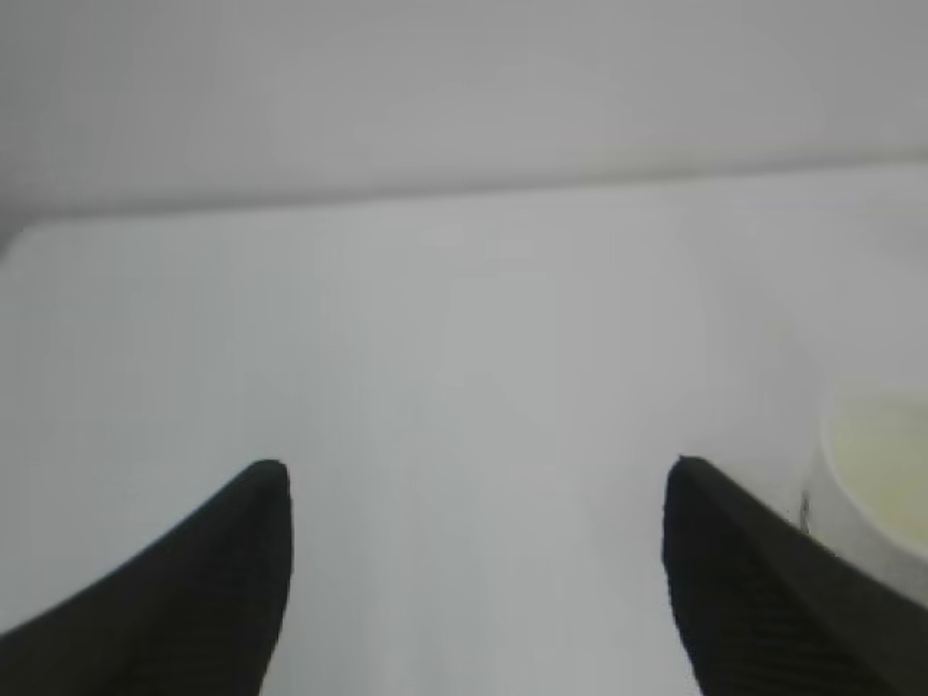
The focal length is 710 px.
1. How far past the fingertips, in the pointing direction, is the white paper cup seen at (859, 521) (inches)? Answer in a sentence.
The white paper cup seen at (859, 521) lies ahead of the gripper tips, along the gripper axis, by 6.3 inches.
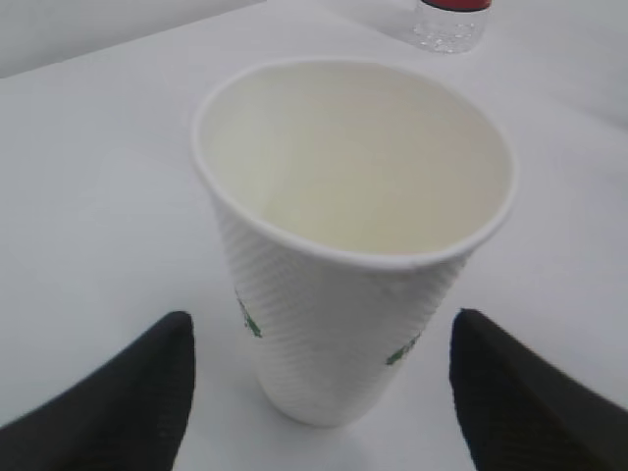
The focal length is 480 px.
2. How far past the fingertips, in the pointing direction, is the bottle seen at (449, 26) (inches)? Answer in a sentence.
The bottle seen at (449, 26) lies ahead of the gripper tips, along the gripper axis, by 13.4 inches.
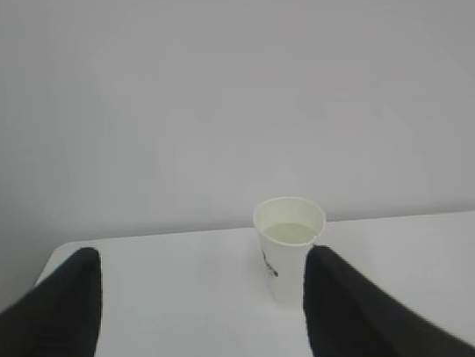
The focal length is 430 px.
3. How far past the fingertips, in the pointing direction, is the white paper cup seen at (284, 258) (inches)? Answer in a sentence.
The white paper cup seen at (284, 258) lies ahead of the gripper tips, along the gripper axis, by 11.7 inches.
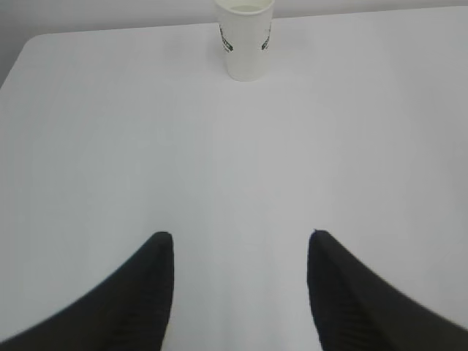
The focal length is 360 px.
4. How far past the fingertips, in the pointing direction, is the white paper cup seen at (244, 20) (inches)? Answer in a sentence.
The white paper cup seen at (244, 20) lies ahead of the gripper tips, along the gripper axis, by 14.6 inches.
